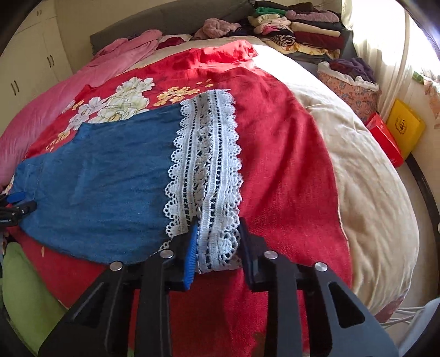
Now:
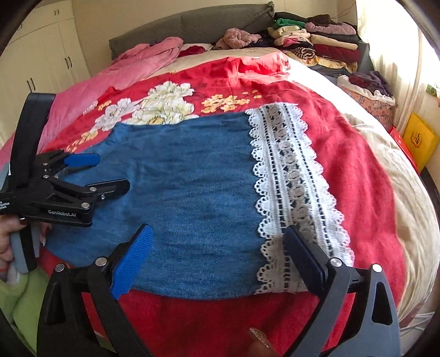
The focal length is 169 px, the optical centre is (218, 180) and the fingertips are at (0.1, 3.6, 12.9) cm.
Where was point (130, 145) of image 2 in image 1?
[89, 142]
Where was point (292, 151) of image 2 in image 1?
[209, 135]
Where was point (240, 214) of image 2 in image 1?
[151, 197]
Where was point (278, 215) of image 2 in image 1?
[182, 197]
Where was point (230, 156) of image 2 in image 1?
[156, 145]
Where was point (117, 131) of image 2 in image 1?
[82, 130]
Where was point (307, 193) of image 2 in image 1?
[208, 175]
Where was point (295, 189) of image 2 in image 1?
[199, 172]
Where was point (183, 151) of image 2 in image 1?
[122, 144]
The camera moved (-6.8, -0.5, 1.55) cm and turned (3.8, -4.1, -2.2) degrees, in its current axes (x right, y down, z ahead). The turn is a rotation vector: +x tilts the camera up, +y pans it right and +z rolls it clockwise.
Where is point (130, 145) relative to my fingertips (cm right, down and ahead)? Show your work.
In image 1: (89, 142)
Lens distortion: too large to triangulate
Depth ~ 21.1 cm
Right of the camera ~ -12.4 cm
Down from the camera ~ -4.9 cm
Offset = (right, down, depth) - fingertips = (-12.4, -4.9, 21.1) - (0.1, 3.6, 12.9) = (-12.5, -8.5, 8.2) cm
Is that point where the fingertips would close? no
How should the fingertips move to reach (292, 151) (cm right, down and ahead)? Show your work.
In image 1: (209, 135)
Lens distortion: too large to triangulate
Depth ~ 15.6 cm
Right of the camera ~ 7.4 cm
Down from the camera ~ -2.9 cm
Offset = (right, down, depth) - fingertips = (7.4, -2.9, 15.6) - (0.1, 3.6, 12.9) = (7.3, -6.5, 2.7) cm
Is that point where the fingertips would close? no
